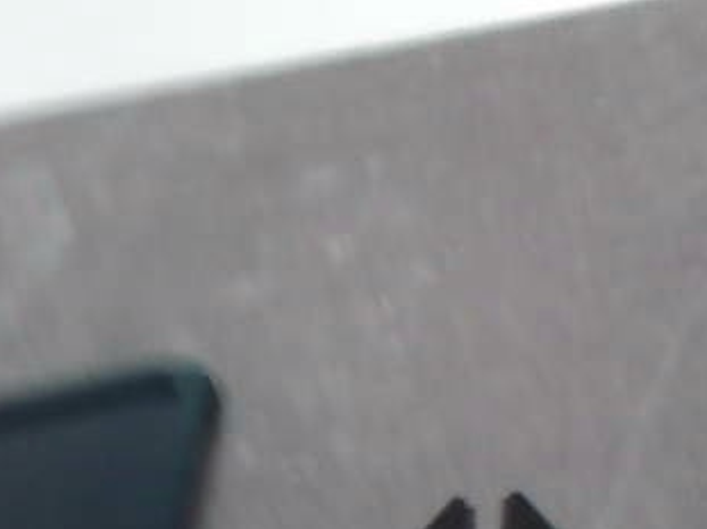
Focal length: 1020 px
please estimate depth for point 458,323 around 15.8 in
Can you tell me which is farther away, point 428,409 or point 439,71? point 439,71
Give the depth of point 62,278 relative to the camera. around 20.2 in
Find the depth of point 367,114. around 24.3 in
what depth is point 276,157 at around 23.2 in
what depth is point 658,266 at around 15.9 in
